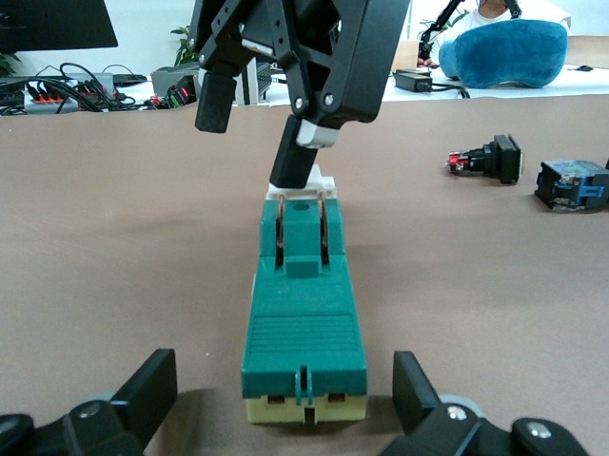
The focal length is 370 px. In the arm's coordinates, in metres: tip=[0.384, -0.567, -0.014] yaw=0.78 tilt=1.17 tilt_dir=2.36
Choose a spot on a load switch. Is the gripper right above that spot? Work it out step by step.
Load switch: pixel (303, 323)
Going straight down, the gripper lands at: (284, 371)
Error right in the image ≈ 0.009 m
Error up in the image ≈ -0.008 m (as if seen from straight overhead; perspective puts the point's pixel above the landing spot)
Image right, in the arm's axes = (cos(yaw), sin(yaw)) = (cos(0.78), sin(0.78)) = (0.711, 0.703)
Image up, in the arm's axes = (-sin(yaw), cos(yaw)) = (-0.703, 0.711)
Move = error right × image right + error up × image up = 0.009 × (0.711, 0.703) + (-0.008) × (-0.703, 0.711) = (0.012, 0.001) m
Target = tip + move = (0.384, -0.567) + (0.012, 0.001) = (0.396, -0.566) m
Length of the move = √(0.012² + 0.001²) = 0.012 m
Lined up (within 0.02 m)? 0.012 < 0.02, so yes
